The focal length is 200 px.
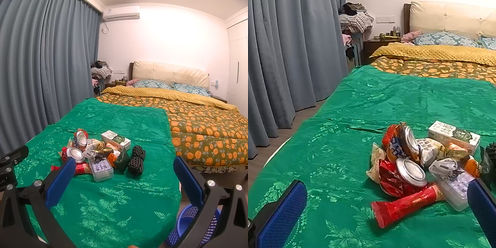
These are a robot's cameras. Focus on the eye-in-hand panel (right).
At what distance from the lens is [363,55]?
8.055 feet

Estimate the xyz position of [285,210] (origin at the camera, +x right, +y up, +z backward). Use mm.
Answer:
(-45, -44, -87)

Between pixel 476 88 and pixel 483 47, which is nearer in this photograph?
pixel 476 88

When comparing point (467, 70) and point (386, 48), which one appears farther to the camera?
point (386, 48)

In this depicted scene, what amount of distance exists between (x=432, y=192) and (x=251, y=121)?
4.359 ft

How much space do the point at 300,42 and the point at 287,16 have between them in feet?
0.90

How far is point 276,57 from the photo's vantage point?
1.34 m

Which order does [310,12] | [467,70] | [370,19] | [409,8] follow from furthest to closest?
[370,19], [409,8], [310,12], [467,70]

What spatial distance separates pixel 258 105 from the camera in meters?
1.26

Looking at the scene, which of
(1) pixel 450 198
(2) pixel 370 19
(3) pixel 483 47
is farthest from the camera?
(2) pixel 370 19

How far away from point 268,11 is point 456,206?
159.7cm

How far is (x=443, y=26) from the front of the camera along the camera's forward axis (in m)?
2.01

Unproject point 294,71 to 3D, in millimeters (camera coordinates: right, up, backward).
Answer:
(-679, 453, -1590)

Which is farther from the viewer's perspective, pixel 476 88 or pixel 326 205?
pixel 476 88

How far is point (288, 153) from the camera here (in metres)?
0.46

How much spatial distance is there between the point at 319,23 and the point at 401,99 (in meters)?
1.43

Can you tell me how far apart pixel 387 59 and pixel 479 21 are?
1.58 m

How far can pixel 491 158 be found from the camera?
0.36m

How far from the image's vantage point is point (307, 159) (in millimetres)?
436

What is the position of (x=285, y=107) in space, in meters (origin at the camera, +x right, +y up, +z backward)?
(-0.693, 0.130, -1.478)

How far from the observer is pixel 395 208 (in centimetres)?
27.2

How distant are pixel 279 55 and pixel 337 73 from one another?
721 mm

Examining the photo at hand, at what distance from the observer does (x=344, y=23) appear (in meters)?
2.13
